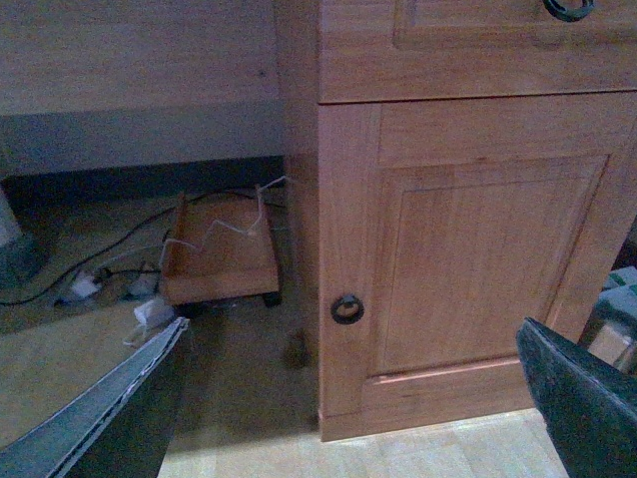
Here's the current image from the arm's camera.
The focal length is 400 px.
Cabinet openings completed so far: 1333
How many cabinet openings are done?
1333 openings
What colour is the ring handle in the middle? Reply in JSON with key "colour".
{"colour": "black"}
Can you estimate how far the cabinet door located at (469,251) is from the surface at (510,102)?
The surface at (510,102) and the cabinet door located at (469,251) are 16.2 cm apart.
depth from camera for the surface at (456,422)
Seen from the camera, the surface at (456,422) lies at a depth of 64.7 cm.
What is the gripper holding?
nothing
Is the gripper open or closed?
open
